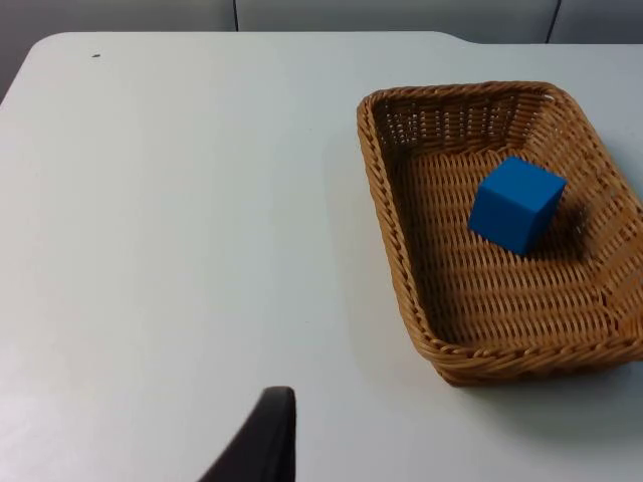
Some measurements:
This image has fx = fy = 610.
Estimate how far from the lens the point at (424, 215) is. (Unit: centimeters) 54.7 cm
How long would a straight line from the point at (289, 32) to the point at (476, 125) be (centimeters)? 29.7 cm
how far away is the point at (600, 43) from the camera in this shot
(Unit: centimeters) 82.1 cm
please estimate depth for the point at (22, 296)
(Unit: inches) 19.4 in
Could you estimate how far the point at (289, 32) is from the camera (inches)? 30.2 in
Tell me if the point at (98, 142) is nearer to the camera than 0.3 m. No
